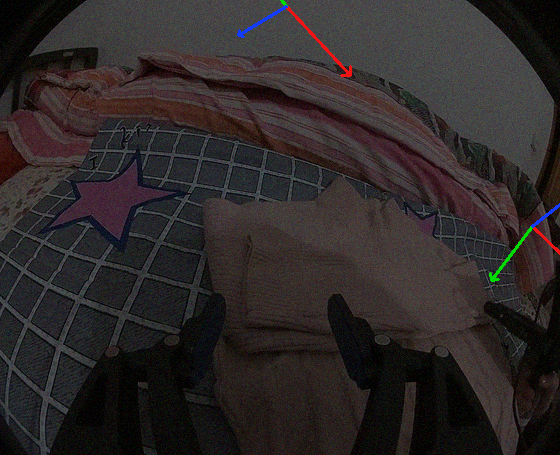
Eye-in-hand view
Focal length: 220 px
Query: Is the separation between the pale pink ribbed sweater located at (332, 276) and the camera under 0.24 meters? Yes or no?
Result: Yes.
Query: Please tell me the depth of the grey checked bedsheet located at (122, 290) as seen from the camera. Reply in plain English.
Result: From the lens, the grey checked bedsheet located at (122, 290) is about 0.120 meters away.
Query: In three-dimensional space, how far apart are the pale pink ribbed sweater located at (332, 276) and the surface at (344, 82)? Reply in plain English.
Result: The Euclidean distance from the pale pink ribbed sweater located at (332, 276) to the surface at (344, 82) measures 0.353 meters.
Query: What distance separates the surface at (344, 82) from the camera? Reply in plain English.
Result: The depth at the surface at (344, 82) is 0.295 meters.
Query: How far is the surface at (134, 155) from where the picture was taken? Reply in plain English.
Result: The image puts the surface at (134, 155) at a depth of 0.244 meters.
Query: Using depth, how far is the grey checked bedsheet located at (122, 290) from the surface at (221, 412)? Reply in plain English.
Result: From the grey checked bedsheet located at (122, 290) to the surface at (221, 412) it is 0.102 meters.
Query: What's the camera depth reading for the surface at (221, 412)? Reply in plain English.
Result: The distance between the lens and the surface at (221, 412) is 0.085 meters.
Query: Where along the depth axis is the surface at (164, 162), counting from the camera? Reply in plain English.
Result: In camera coordinates, the surface at (164, 162) has a depth of 0.252 meters.
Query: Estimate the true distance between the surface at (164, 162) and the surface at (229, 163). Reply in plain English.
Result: The distance from the surface at (164, 162) to the surface at (229, 163) is 0.094 meters.
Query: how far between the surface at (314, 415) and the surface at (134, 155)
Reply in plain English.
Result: The distance from the surface at (314, 415) to the surface at (134, 155) is 0.352 meters.
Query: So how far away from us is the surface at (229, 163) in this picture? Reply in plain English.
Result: Looking through the camera, the surface at (229, 163) is about 0.266 meters away.
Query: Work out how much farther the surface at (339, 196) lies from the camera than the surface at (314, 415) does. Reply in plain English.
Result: Relative to the camera, the surface at (339, 196) is deeper than the surface at (314, 415) by 0.183 meters.
